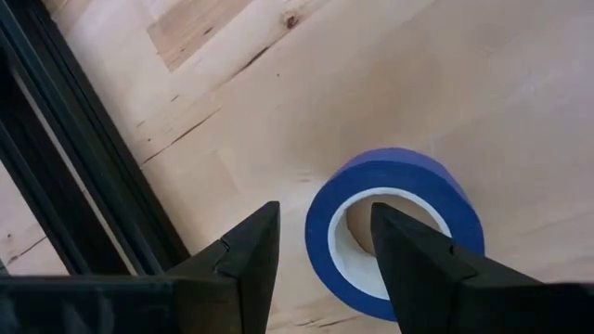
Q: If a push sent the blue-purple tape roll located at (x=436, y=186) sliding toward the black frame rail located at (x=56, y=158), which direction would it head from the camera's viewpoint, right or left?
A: left
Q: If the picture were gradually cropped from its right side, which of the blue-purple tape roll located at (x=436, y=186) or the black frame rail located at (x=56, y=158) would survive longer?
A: the black frame rail
